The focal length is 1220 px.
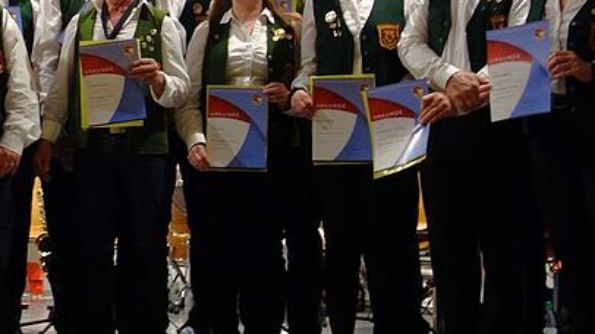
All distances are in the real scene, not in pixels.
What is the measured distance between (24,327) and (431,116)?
3730 millimetres

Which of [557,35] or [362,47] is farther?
[362,47]

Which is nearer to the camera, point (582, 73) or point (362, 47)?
point (582, 73)

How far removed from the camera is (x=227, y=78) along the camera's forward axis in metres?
4.41

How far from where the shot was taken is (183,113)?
448 centimetres

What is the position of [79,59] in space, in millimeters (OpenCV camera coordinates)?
(-771, -382, 4309)

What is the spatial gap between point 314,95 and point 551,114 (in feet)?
3.04

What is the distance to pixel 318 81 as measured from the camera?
4.12 metres

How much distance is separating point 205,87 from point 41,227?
15.3 ft

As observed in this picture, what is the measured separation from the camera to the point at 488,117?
3.80 metres

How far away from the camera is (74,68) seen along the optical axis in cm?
450

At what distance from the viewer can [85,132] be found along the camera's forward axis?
436 cm

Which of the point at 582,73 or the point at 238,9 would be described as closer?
the point at 582,73

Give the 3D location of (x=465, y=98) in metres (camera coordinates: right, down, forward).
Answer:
(0.51, -0.21, 3.73)

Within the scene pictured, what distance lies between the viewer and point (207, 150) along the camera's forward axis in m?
4.31

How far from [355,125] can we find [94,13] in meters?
1.11

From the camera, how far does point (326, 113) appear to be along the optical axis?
4.09 meters

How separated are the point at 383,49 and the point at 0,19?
144 cm

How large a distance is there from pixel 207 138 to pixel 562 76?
4.59 feet

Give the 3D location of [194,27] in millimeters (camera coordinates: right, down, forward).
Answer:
(-412, -558, 4844)

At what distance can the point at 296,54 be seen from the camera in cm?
444
